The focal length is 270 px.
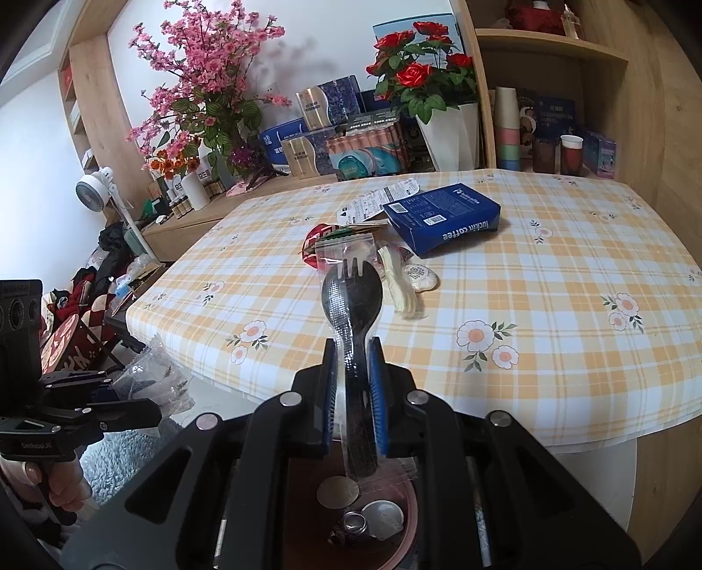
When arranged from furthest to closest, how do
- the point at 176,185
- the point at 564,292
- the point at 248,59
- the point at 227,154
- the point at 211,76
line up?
the point at 176,185, the point at 227,154, the point at 248,59, the point at 211,76, the point at 564,292

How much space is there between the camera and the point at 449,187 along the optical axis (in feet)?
1.387

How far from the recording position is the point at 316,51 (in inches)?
29.93

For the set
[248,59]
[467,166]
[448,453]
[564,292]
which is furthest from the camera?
[248,59]

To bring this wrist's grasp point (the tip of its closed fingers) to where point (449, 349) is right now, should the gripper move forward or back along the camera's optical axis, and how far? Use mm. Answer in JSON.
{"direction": "forward", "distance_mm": 115}

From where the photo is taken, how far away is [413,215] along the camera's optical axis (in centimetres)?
37.8

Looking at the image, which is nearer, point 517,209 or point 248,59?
point 517,209

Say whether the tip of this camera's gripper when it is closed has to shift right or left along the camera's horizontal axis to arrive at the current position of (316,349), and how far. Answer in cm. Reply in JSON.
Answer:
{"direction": "left", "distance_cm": 3.9}

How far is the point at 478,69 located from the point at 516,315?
0.529m

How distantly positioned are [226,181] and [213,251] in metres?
0.891

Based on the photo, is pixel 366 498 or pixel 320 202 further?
pixel 320 202

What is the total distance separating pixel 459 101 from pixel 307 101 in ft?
1.720

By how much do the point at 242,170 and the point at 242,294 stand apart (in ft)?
3.055

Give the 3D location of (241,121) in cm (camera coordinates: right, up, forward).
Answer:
(-52.3, 75.7, 103.9)

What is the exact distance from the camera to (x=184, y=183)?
1096 mm

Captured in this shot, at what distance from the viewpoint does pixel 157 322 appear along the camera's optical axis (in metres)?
0.422

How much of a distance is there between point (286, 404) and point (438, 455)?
0.046 meters

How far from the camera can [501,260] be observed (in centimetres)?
31.5

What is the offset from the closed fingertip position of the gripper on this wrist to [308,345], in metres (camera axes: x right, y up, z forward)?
(-0.049, -0.035, 0.166)

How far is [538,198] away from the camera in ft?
1.346

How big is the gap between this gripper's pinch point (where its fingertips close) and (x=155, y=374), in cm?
12.7

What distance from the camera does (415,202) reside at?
16.11 inches

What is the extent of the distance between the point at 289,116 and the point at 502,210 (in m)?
1.005

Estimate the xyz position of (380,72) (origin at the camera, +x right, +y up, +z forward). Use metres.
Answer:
(0.069, 0.502, 0.505)

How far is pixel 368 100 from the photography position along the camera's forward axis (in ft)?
2.512

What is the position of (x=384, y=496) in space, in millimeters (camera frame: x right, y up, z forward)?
(67, -435, 417)

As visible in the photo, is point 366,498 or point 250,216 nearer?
point 366,498
